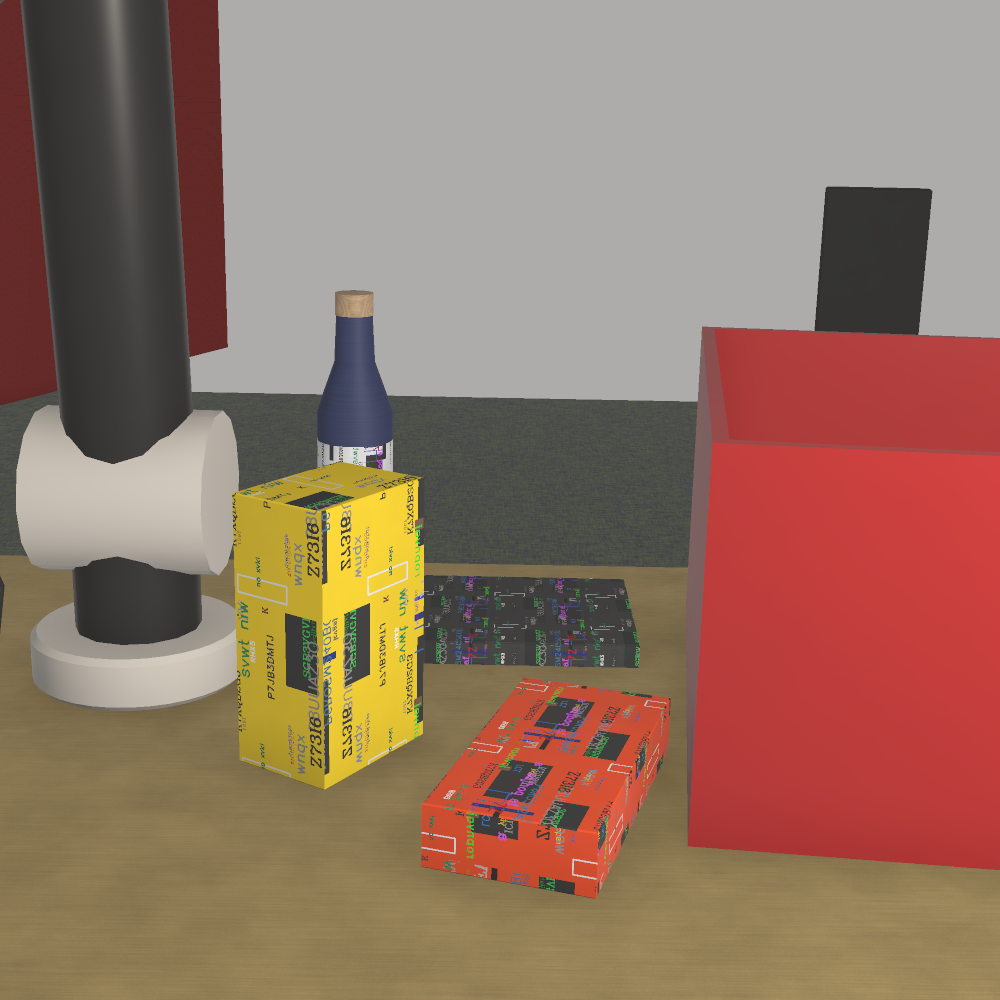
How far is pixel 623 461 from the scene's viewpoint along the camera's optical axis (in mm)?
4663

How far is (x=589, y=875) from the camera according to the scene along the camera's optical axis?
726mm

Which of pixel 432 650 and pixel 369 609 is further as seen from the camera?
pixel 432 650

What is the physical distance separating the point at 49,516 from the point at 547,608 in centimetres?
36.6

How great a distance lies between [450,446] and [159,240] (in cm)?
392.7

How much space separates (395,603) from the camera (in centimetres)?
86.3

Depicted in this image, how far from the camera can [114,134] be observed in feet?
2.78

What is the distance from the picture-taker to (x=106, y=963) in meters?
0.67

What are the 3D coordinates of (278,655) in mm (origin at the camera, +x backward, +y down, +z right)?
(-833, 88, -125)

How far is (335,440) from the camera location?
1148 millimetres

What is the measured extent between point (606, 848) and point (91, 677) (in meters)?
0.37

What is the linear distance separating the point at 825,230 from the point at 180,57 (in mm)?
3467

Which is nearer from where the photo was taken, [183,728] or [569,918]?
[569,918]

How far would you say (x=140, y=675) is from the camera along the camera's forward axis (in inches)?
36.52

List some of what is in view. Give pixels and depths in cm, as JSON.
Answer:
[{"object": "book", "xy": [528, 622], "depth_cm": 105.9}]

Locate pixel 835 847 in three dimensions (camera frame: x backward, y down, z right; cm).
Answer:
(-77.3, 18.2, 17.6)

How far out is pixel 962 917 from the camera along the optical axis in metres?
0.72

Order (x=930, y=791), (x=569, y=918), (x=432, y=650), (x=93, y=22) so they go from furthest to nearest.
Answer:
1. (x=432, y=650)
2. (x=93, y=22)
3. (x=930, y=791)
4. (x=569, y=918)
